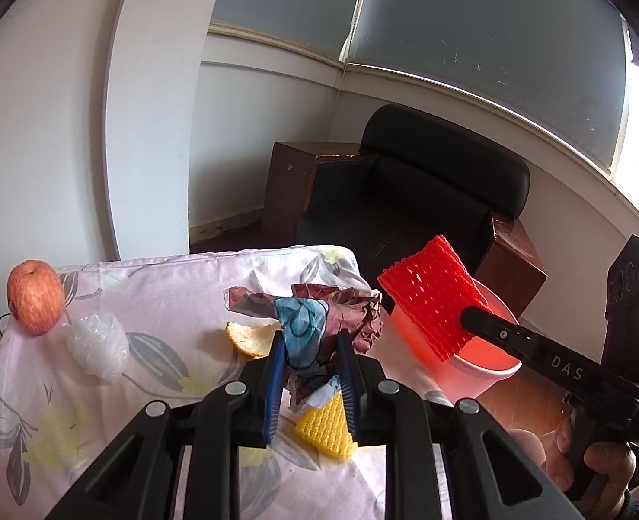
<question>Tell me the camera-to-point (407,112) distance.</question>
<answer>Somewhere near 1.088m.</answer>
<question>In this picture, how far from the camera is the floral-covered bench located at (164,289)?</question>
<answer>Somewhere near 0.282m.</answer>
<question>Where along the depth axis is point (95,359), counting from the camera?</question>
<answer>Approximately 0.155m.</answer>
